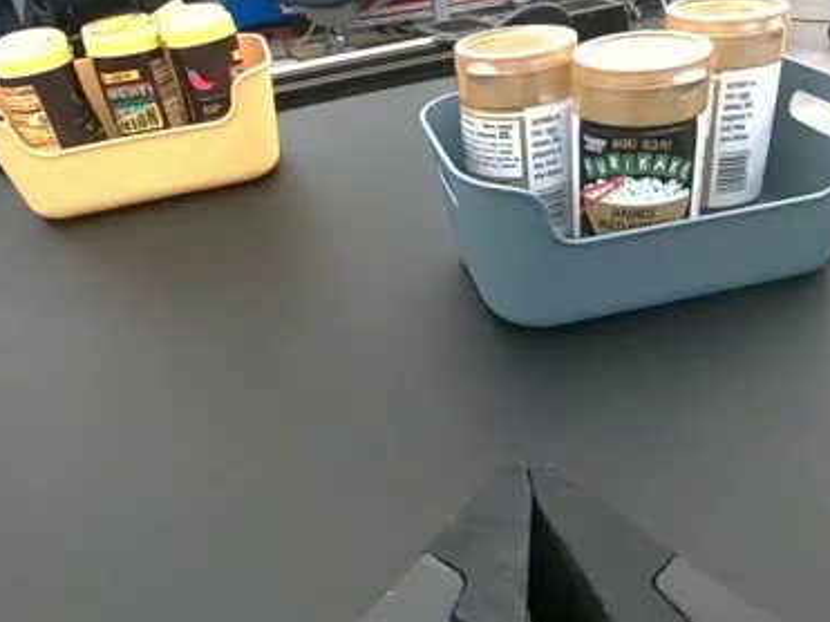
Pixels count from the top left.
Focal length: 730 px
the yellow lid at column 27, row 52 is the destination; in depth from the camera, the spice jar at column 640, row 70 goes farther
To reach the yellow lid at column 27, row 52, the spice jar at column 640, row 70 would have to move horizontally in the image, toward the left.
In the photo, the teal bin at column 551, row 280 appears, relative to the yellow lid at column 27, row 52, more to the right.
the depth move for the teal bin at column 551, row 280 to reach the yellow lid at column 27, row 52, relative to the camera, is farther
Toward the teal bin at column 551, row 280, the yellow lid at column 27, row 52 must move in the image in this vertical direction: down.
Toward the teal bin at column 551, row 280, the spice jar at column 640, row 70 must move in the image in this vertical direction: down.
